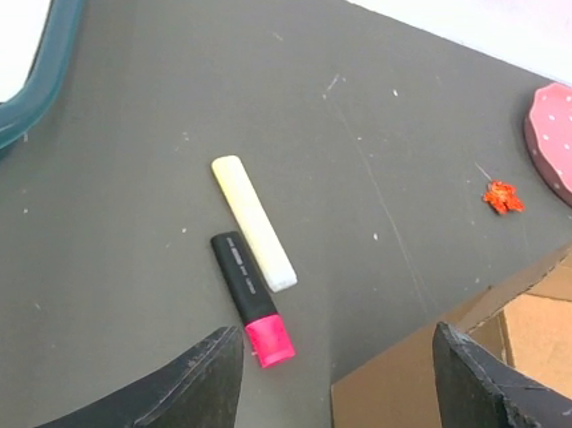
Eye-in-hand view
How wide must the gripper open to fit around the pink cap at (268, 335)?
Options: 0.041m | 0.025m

0.025m

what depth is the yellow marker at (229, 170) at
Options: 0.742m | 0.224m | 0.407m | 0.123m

0.407m

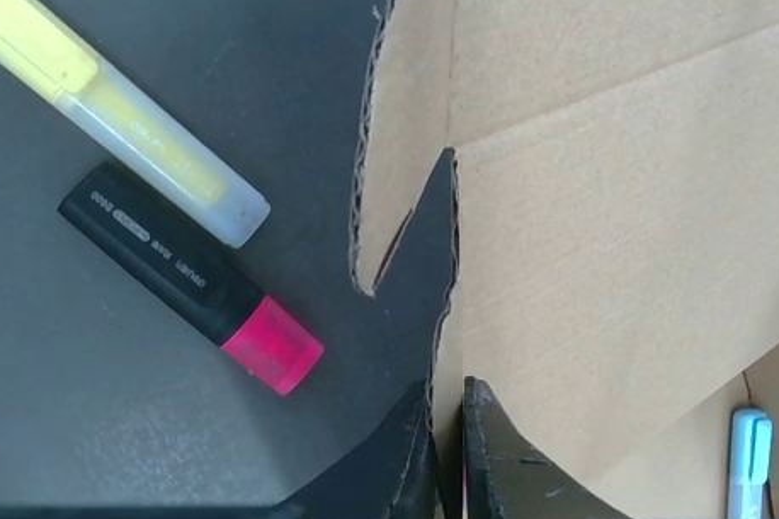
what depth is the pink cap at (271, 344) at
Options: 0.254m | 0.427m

0.254m

